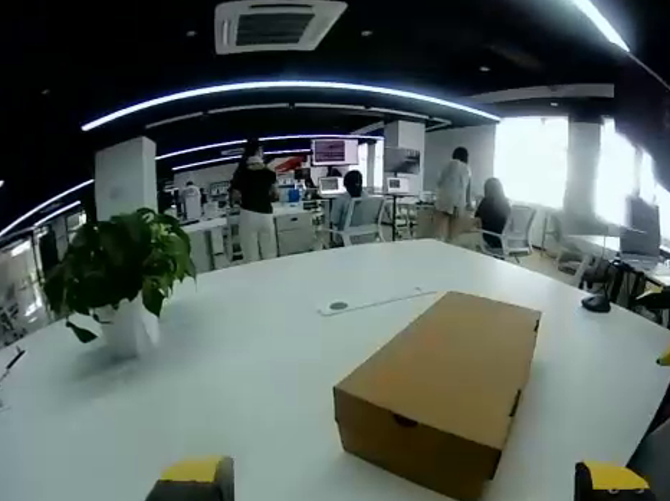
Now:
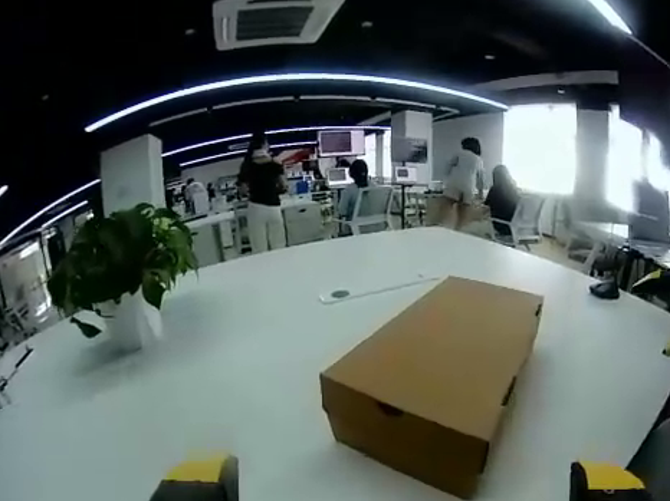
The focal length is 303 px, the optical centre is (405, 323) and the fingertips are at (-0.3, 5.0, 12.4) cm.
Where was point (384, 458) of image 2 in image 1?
[392, 466]
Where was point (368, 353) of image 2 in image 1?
[379, 367]
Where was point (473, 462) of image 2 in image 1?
[483, 470]
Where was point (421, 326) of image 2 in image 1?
[427, 341]
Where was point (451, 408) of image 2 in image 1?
[462, 420]
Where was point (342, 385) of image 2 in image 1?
[357, 397]
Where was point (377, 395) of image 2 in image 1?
[391, 407]
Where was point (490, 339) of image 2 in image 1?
[495, 354]
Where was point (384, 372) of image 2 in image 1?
[395, 385]
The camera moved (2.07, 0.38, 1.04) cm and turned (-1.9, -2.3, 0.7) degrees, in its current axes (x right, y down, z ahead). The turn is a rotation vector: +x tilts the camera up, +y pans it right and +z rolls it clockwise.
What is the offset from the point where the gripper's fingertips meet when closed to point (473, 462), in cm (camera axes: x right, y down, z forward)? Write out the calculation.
Match in image 1: (483, 470)
Lens distortion: too large to triangulate
Estimated depth: about 20.8 cm
Right of the camera: about 5.2 cm
Down from the camera: about 10.5 cm
Offset = (right, down, depth) - fingertips = (5.2, 10.5, 20.8) - (-0.3, 5.0, 12.4) = (5.5, 5.5, 8.4) cm
Between the fingers? no
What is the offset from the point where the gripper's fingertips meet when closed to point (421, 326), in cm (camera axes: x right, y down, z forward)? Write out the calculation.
Match in image 1: (427, 341)
Lens distortion: small
Corrected for the turn = (427, 341) rotated by (1.9, 2.3, -0.7) degrees = (439, 331)
Disparity in x = 439 - 421 = 18 px
Pixels from centre = 439 - 405 = 34 px
Depth = (focal length * move right - pixels from centre * move ahead) / disparity = (303 * 2.07 - 34 * 1.04) / 18 = (627.21 - 35.36) / 18 = 591.85 / 18 = 32.9 cm
Right of the camera = (x - centre x) * depth / focal length = (421 - 405) * 32.9 / 303 = 1.7 cm
Down from the camera = (y - centre y) * depth / focal length = (326 - 323) * 32.9 / 303 = 0.3 cm
Offset = (right, down, depth) - fingertips = (1.7, 0.3, 32.9) - (-0.3, 5.0, 12.4) = (2.0, -4.7, 20.5) cm
Between the fingers? no
